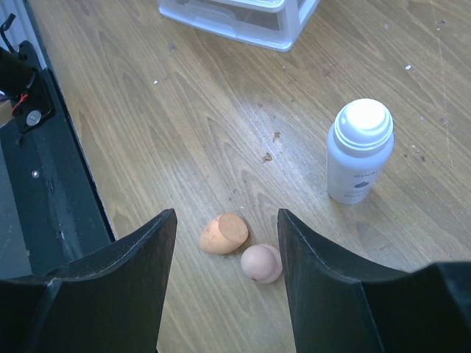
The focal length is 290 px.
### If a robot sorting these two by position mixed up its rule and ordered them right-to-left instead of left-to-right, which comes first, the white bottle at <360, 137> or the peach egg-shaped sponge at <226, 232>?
the white bottle

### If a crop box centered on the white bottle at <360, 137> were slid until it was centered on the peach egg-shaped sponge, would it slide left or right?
left

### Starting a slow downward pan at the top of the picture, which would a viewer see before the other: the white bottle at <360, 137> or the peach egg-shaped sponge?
the white bottle

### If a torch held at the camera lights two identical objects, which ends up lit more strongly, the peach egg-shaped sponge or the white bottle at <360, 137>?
the white bottle

